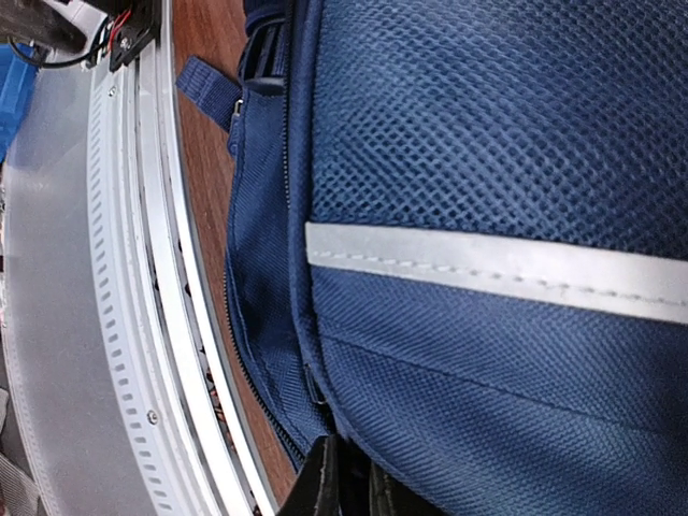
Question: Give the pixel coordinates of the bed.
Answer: not in the image

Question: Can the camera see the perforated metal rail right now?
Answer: yes

